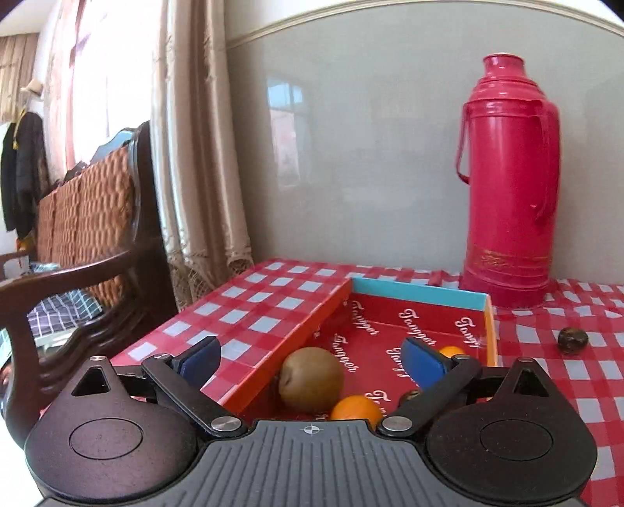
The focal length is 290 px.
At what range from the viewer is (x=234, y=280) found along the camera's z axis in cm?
52.7

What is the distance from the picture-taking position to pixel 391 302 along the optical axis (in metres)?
0.333

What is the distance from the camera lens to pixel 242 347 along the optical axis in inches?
12.84

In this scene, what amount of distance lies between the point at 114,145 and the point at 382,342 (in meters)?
0.971

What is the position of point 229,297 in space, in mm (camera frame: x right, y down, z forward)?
(-132, 45, 456)

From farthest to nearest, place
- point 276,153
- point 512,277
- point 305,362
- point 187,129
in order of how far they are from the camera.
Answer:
point 276,153 → point 187,129 → point 512,277 → point 305,362

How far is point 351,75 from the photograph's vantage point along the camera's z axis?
46.6cm

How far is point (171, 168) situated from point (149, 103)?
20.9 centimetres

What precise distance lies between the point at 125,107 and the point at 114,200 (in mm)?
597

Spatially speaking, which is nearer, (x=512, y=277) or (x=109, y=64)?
(x=512, y=277)

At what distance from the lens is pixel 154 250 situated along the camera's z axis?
2.125 feet

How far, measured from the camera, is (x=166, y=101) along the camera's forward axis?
494 mm

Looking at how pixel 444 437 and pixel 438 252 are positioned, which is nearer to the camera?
pixel 444 437

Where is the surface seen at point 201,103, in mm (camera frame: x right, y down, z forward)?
(-237, -360, 526)

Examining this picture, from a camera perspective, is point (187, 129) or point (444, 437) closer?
point (444, 437)

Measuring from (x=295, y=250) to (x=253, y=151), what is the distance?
9.74 inches

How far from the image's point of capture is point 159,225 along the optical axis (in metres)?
0.671

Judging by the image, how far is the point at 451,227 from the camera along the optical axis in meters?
0.484

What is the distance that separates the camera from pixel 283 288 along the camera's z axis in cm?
47.6

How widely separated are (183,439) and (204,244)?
59.0cm

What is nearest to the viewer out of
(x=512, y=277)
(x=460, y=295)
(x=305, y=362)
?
(x=305, y=362)

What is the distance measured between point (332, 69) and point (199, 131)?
1.000 feet

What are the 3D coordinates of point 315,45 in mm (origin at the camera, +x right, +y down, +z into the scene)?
(9, -461, 469)
